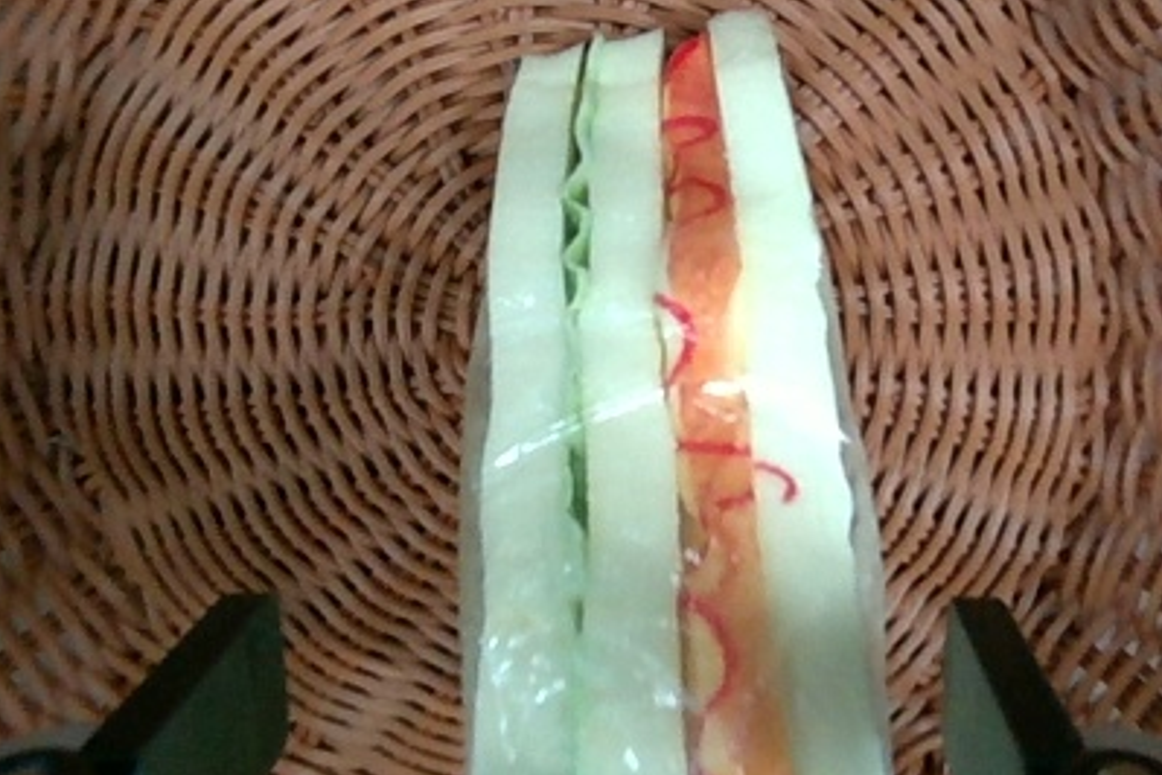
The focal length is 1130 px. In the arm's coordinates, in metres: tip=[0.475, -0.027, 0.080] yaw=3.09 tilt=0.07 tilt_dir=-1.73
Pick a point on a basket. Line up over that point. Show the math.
Basket: pixel (147, 129)
Spot straight below the gripper: (623, 621)
Gap right in the image ≈ -0.097 m
Gap up in the image ≈ 0.072 m
Image right, in the arm's axes = (cos(yaw), sin(yaw)) = (cos(3.09), sin(3.09)) = (-0.999, 0.052)
Image up, in the arm's axes = (-sin(yaw), cos(yaw)) = (-0.052, -0.999)
Move = gap right * image right + gap up * image up = -0.097 * (-0.999, 0.052) + 0.072 * (-0.052, -0.999) = (0.093, -0.077) m
Target = tip + move = (0.475, -0.027) + (0.093, -0.077) = (0.568, -0.104) m
Length of the move = sqrt(0.093^2 + (-0.077)^2) = 0.121 m
Lined up before moving (within 0.02 m)? 0.121 >= 0.02, so no
